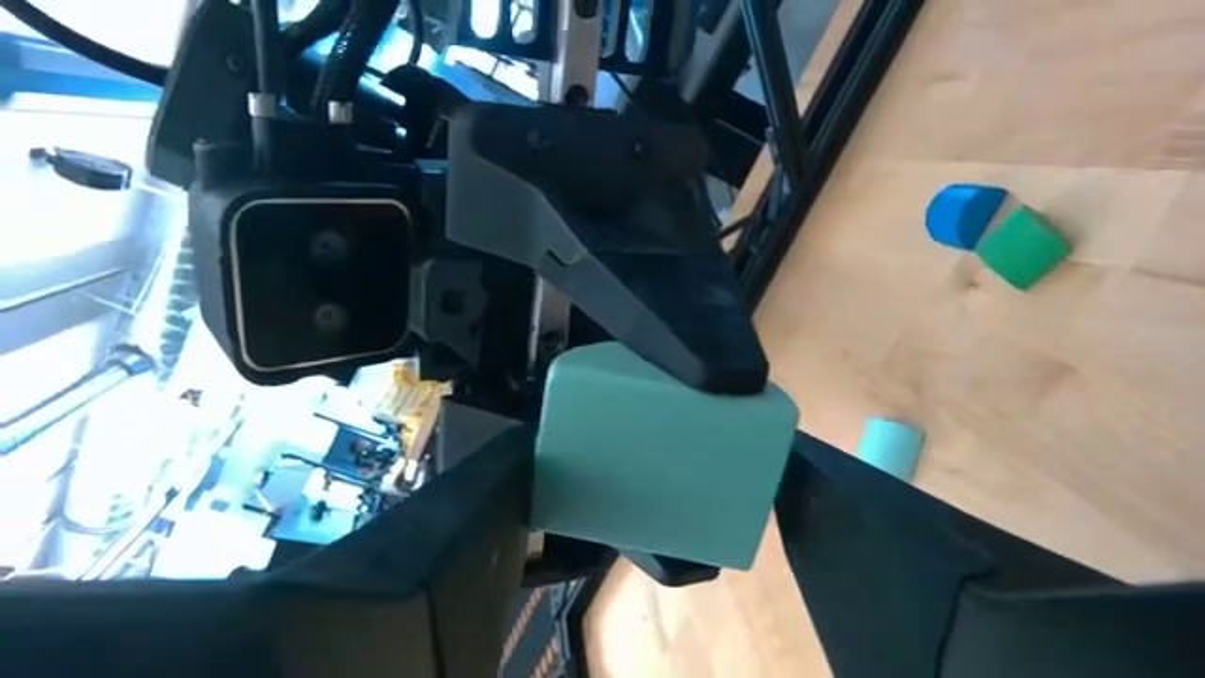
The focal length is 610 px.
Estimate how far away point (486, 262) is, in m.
0.160
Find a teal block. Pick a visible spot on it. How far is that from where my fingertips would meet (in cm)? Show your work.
Where the fingertips would meet: at (663, 452), depth ≈ 11.0 cm
Teal block: at (659, 452), depth ≈ 8.9 cm
Forward = object depth - fingertip depth = 8.9 - 11.0 = -2.1 cm
Right of the fingertips ≈ -0.2 cm
Down from the fingertips ≈ -0.3 cm
Distance = sqrt(forward^2 + right^2 + down^2) = sqrt((-2.1)^2 + (-0.2)^2 + (-0.3)^2) = 2.1 cm
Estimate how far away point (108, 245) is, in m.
3.473
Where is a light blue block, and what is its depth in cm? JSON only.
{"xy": [893, 441], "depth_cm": 33.5}
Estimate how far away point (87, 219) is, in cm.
328.7
